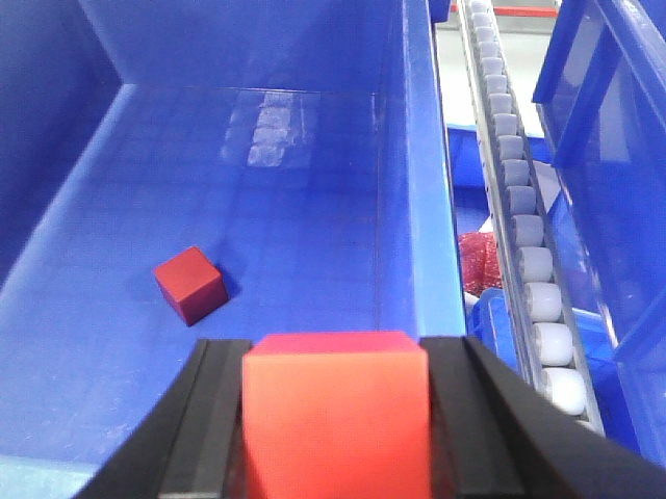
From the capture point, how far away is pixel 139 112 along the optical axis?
21.53 inches

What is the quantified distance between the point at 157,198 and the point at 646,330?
0.392 meters

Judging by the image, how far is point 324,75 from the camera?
21.88 inches

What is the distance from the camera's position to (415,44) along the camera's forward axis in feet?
1.056

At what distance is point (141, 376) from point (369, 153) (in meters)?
0.288

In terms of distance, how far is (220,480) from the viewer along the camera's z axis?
7.2 centimetres

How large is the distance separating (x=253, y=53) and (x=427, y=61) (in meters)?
0.288

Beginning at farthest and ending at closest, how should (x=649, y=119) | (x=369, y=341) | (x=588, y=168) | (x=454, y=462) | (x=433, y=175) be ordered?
(x=588, y=168)
(x=649, y=119)
(x=433, y=175)
(x=369, y=341)
(x=454, y=462)

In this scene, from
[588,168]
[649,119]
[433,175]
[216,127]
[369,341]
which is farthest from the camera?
[216,127]

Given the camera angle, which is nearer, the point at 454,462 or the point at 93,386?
the point at 454,462

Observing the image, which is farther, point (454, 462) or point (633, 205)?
point (633, 205)

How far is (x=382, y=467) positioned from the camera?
92 mm

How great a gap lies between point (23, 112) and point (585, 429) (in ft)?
1.646

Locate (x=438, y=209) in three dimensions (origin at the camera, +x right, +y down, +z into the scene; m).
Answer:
(0.046, -0.010, 0.227)

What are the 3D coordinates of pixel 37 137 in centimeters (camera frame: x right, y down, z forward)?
(-27.0, -8.6, 47.2)

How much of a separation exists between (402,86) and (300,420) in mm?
247

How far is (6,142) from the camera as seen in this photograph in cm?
43.2

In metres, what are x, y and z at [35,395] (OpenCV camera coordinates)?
(-0.200, 0.110, 0.347)

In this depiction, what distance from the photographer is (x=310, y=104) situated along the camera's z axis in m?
0.559

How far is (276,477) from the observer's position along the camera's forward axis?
0.303ft

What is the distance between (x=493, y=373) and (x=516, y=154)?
0.477 m

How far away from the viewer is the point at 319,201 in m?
0.465
